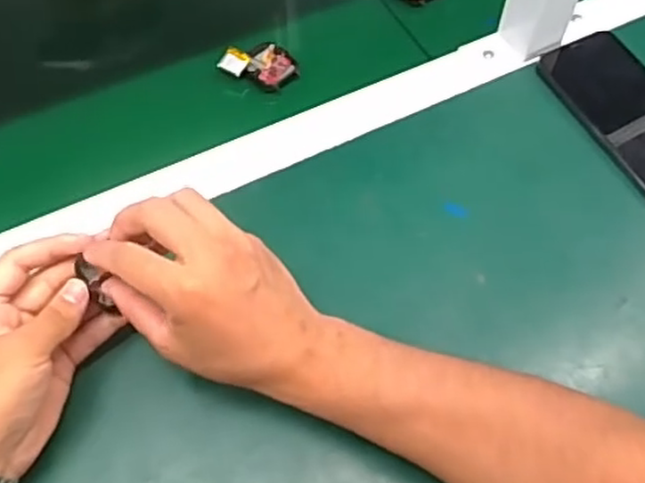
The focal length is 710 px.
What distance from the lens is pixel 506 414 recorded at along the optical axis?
37.7 cm

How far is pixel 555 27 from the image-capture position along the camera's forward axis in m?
0.557

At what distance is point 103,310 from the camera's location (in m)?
0.441

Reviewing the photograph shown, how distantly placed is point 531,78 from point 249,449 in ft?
1.181

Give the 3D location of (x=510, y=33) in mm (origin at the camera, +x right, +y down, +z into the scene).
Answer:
(153, -170, 574)

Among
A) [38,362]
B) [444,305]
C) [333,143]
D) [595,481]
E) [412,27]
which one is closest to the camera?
[595,481]

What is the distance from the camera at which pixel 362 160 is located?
0.530 m

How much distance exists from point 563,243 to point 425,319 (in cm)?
11.1

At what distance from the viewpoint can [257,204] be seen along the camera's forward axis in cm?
51.5

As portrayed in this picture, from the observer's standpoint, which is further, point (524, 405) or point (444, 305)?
point (444, 305)

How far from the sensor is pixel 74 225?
19.87 inches

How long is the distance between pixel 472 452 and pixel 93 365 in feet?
0.774

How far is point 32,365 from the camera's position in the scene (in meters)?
0.387

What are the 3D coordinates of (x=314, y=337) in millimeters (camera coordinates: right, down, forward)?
(-4, 53, 396)

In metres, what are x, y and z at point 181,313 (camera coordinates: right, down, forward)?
(-0.072, 0.037, 0.370)

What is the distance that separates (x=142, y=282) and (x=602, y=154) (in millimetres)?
350

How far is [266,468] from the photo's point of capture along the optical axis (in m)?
0.428

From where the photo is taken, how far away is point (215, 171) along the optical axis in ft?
1.726

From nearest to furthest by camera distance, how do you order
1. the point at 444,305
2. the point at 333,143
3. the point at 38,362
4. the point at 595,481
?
the point at 595,481 → the point at 38,362 → the point at 444,305 → the point at 333,143

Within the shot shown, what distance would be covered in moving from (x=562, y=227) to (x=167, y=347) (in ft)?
0.927

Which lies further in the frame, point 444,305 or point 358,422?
point 444,305

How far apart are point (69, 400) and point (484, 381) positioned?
248 mm

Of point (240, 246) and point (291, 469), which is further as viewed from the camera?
point (291, 469)
